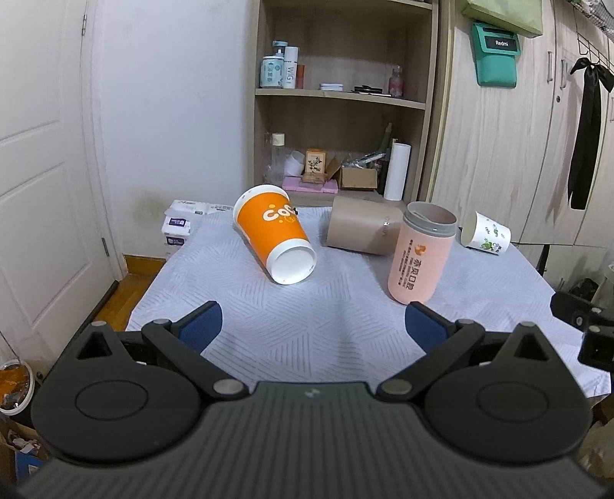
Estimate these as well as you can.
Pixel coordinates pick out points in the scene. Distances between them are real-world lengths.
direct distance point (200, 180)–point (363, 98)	779 mm.
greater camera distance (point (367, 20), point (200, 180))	Point (200, 180).
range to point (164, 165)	1111 mm.
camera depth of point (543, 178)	660 mm.
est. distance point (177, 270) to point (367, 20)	933 mm.
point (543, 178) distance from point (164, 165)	1445 mm.
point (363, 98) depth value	672 mm.
